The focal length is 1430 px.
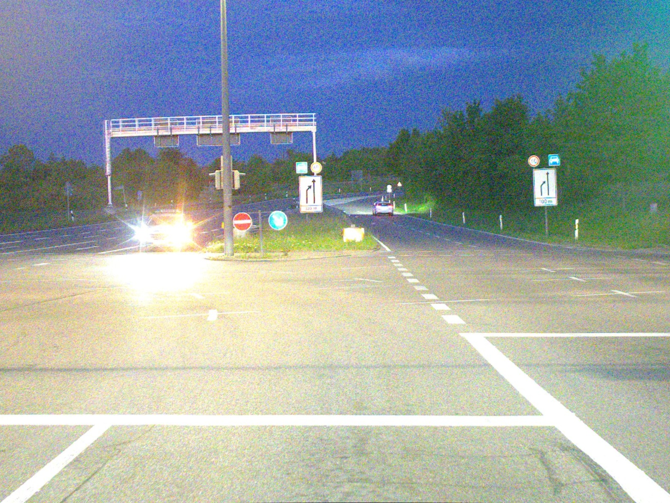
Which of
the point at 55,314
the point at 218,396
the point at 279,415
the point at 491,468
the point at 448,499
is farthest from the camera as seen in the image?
the point at 55,314

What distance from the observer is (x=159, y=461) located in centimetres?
912

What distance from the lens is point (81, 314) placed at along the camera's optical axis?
2238 centimetres

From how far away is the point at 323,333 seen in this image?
18.4m

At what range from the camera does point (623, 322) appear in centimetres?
2050

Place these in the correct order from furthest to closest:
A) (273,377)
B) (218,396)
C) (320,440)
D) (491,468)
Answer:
(273,377) > (218,396) > (320,440) > (491,468)

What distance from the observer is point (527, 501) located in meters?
7.94

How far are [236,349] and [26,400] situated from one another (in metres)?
4.60

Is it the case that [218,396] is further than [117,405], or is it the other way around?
[218,396]

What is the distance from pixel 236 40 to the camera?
48.1 meters

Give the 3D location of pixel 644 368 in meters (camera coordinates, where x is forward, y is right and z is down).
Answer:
(14.47, 3.13, 1.17)

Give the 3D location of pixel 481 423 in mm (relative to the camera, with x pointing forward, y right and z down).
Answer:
(10668, 1094, 1269)

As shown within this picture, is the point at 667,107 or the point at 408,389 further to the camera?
the point at 667,107

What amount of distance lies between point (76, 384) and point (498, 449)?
5038 millimetres

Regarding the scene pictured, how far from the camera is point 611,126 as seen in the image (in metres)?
74.9

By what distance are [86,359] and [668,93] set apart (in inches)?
2503

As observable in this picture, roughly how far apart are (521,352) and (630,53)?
62.1m

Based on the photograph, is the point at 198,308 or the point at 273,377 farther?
the point at 198,308

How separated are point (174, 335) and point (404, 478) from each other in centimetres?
1027

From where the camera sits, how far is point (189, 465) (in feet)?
29.4

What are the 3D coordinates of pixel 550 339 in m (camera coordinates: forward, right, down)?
(17.69, 2.67, 1.08)

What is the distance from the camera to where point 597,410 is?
1136cm

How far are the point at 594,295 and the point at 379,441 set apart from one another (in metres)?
17.7
